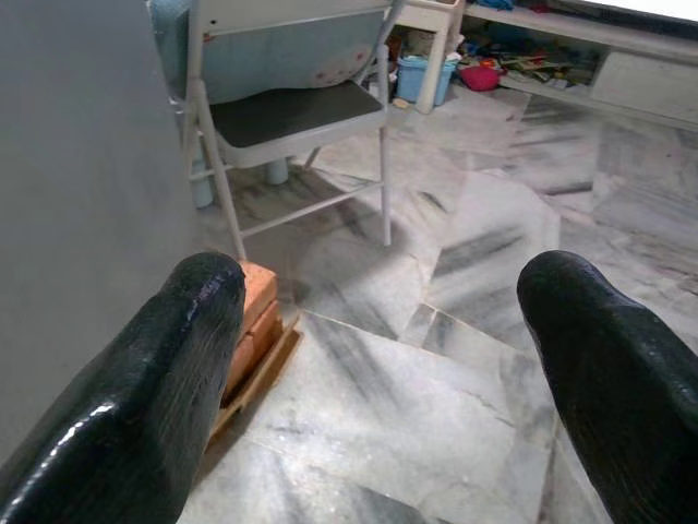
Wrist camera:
the spot at pixel [361, 129] distance to camera: 902 millimeters
Euclidean the spot at pixel [296, 305]–the spot at pixel [303, 124]: 401 millimeters
depth at the spot at pixel [303, 124]: 837 millimeters
farther object (the spot at pixel [382, 419] | the spot at pixel [237, 284]): the spot at pixel [382, 419]
nearer to lens (the spot at pixel [396, 491] / the spot at pixel [296, 305]): the spot at pixel [396, 491]
camera-to-spot at pixel [248, 21] distance: 664 millimeters
